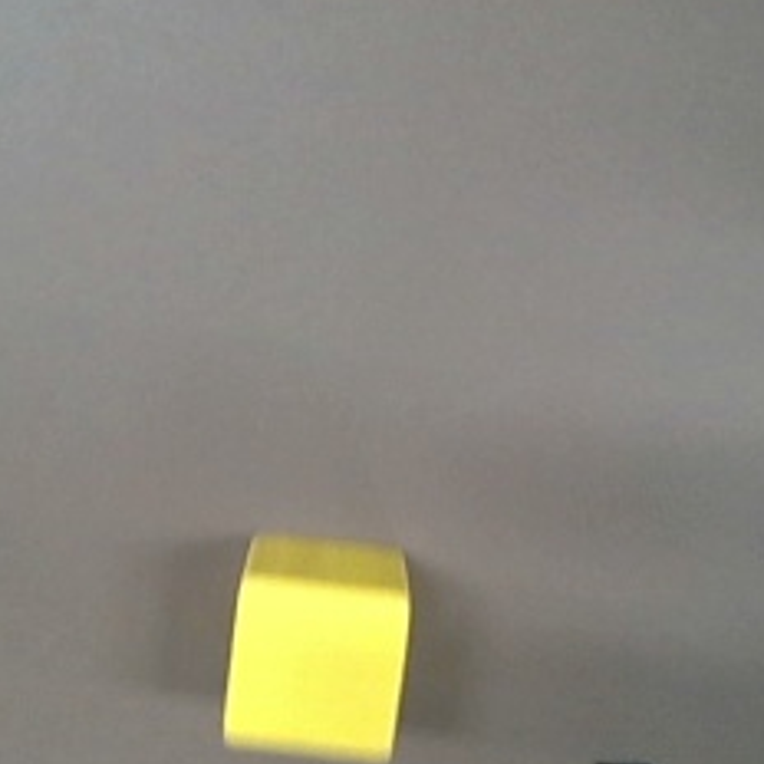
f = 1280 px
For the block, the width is 4.8 cm.
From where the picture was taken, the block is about 36.5 cm away.
